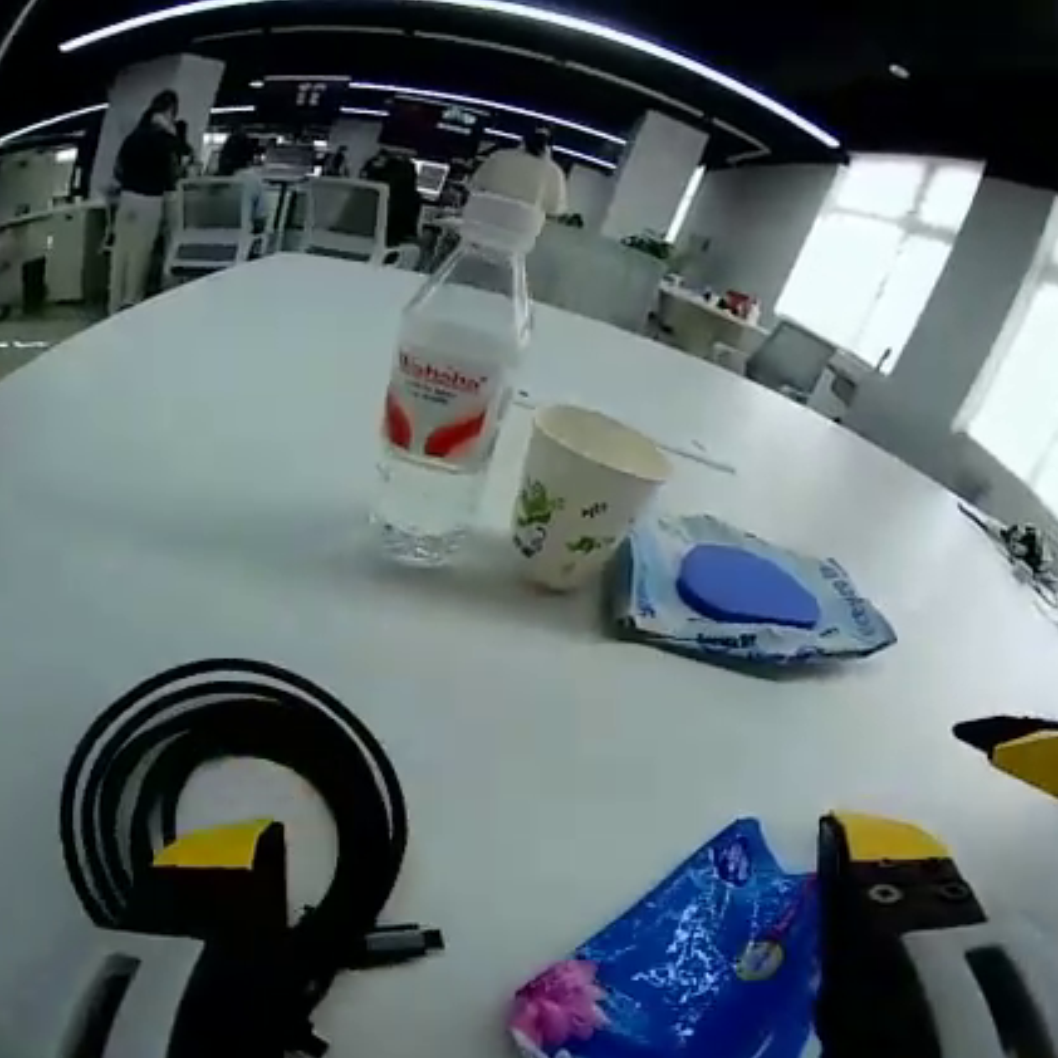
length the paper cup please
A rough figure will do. Approx. 4 inches.
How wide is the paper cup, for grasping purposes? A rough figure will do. Approx. 2 inches.
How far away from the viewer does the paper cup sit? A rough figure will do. Approx. 9 inches.
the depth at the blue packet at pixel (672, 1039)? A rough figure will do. Approx. 5 inches.
